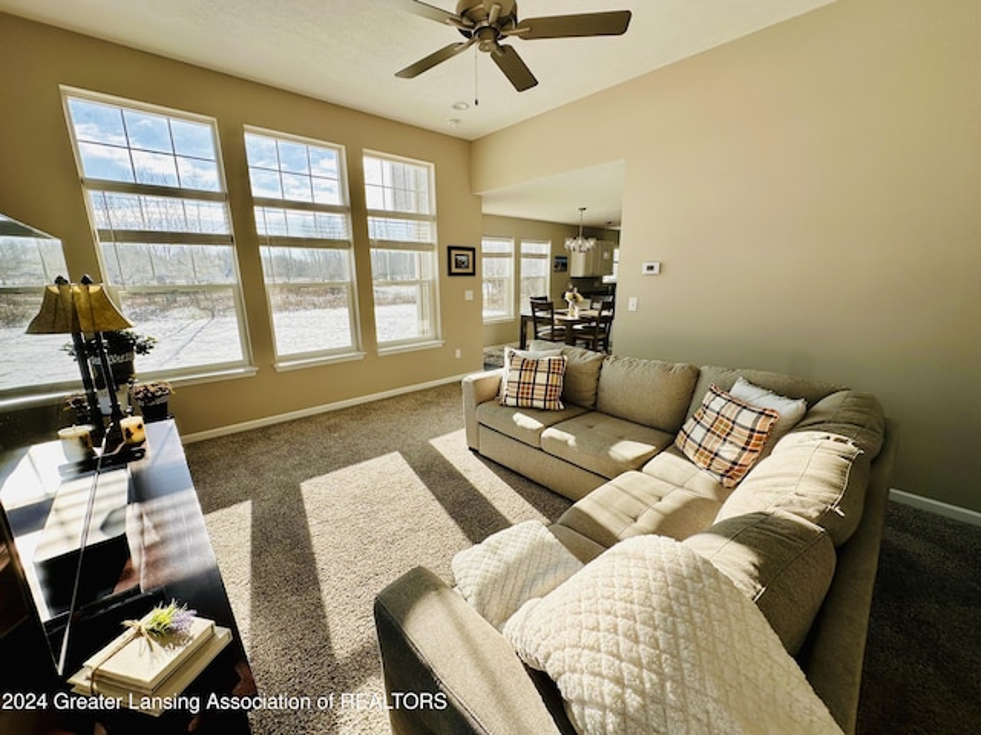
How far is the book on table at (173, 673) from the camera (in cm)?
82.1
